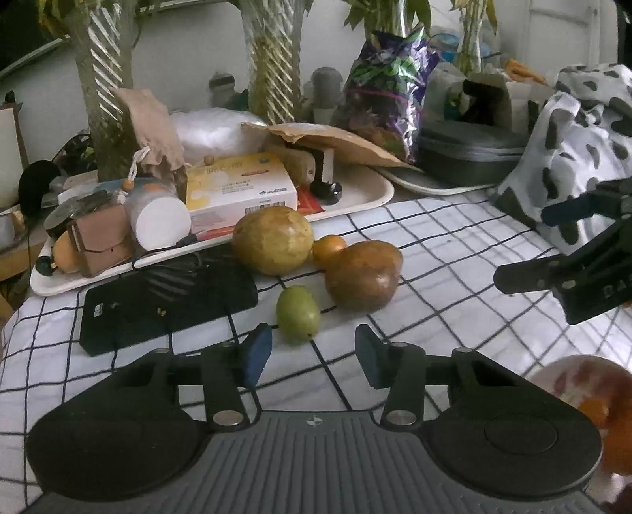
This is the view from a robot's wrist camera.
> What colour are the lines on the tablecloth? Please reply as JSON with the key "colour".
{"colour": "black"}
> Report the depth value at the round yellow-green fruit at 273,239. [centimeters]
20.5 cm
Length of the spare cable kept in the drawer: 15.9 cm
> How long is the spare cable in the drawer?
15.9 cm
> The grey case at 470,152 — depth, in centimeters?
30.9 cm
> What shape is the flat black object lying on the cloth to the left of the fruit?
Roughly rectangular
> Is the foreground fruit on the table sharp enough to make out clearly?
Yes, the fruit on the table is clear enough to make out easily.
